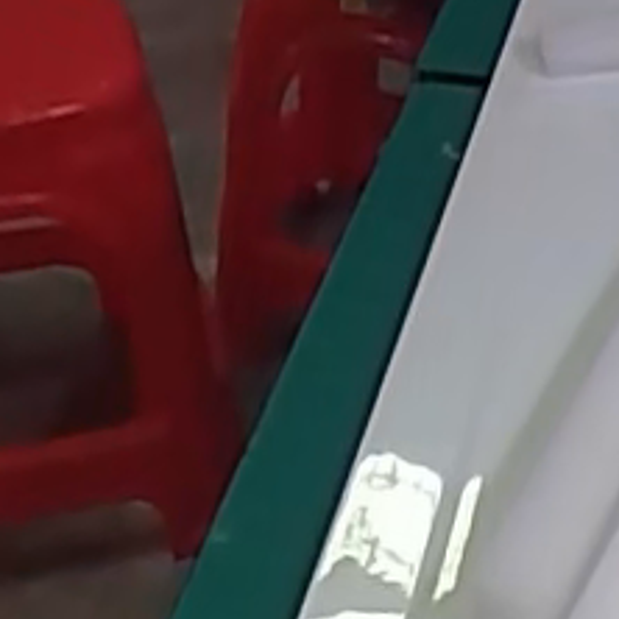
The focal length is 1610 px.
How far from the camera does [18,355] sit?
1961 millimetres

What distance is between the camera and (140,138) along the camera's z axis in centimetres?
148.8

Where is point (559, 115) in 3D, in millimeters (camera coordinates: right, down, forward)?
(107, -83, 688)

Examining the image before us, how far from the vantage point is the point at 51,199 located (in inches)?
55.06

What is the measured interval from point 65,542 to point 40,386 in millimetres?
396

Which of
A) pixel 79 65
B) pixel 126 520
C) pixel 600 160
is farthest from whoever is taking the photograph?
pixel 126 520

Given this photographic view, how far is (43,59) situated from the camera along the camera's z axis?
4.710ft

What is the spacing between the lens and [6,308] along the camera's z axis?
2.009 meters

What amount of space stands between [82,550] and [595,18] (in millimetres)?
984

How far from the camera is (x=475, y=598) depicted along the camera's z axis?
45.0 centimetres

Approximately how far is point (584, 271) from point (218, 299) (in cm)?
112.9

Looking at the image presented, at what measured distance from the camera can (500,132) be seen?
0.681m

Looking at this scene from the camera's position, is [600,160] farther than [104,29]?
No

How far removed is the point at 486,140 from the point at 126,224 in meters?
0.822

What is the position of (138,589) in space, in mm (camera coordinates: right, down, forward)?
(-163, 267, 1533)

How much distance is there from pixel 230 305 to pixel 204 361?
6.8 centimetres

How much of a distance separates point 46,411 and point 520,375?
1.445 metres

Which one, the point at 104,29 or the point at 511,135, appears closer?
the point at 511,135

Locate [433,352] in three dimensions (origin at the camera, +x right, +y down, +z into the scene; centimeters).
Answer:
(4.4, 1.5, 56.7)

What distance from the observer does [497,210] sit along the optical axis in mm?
630

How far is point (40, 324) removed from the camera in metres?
1.988

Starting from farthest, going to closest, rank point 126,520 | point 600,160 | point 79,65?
point 126,520, point 79,65, point 600,160
